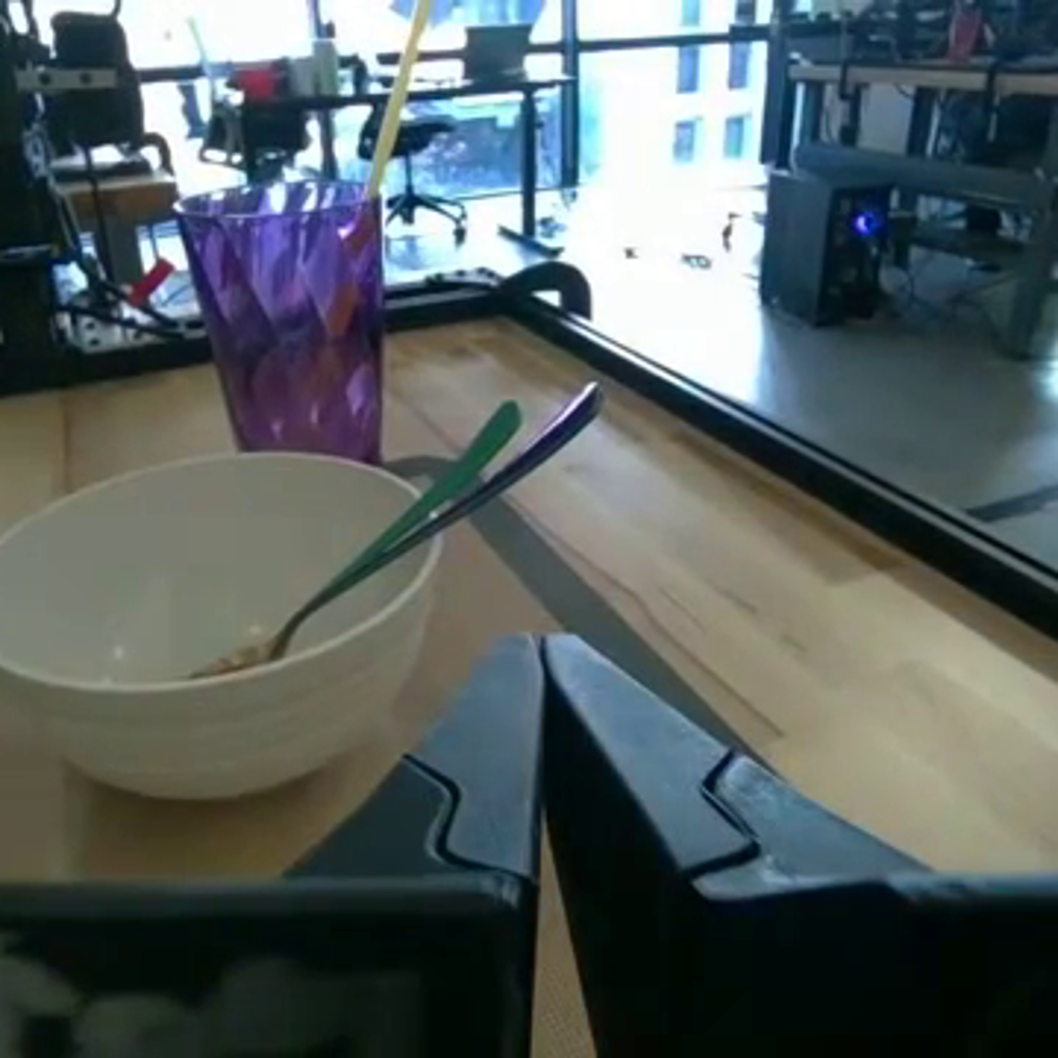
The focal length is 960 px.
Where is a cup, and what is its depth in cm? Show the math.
Position in the image: (283, 248)
Opposite edges: (207, 329), (383, 320)
Span in pixels = sqrt((383 - 207)^2 + (329 - 320)^2) = 176 px
Real span: about 7.6 cm
Depth = focal length * real span / span in pixels = 960 * 7.6 / 176 = 41.5 cm
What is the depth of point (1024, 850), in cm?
27.5
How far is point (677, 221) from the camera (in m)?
4.364
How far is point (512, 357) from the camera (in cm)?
69.6
